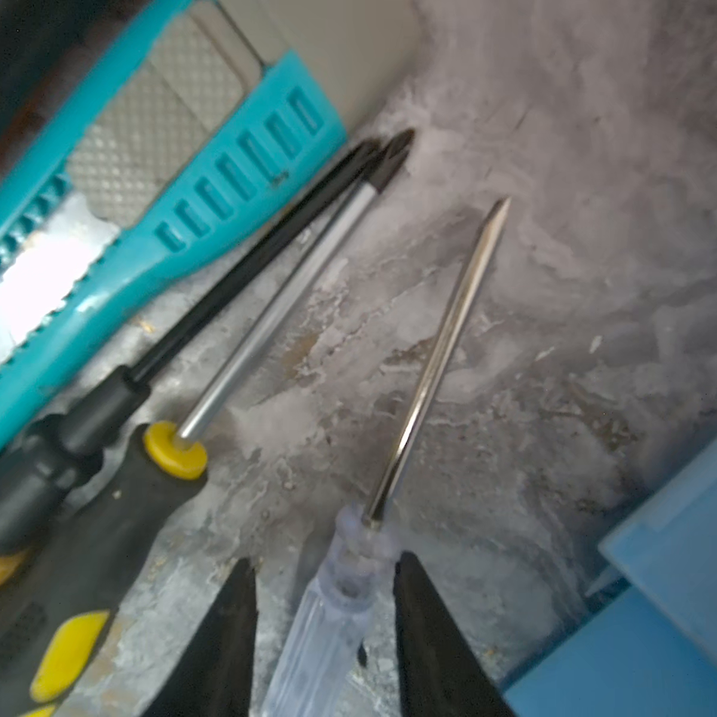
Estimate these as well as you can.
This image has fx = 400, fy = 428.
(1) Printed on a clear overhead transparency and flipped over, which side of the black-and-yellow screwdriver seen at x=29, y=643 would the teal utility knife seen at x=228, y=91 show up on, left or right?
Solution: Left
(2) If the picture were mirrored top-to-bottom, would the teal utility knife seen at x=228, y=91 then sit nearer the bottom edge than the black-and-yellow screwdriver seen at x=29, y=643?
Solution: Yes
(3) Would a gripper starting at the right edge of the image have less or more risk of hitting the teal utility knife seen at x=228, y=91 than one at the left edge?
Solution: Less
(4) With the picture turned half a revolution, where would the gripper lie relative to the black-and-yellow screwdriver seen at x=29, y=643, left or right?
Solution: Left
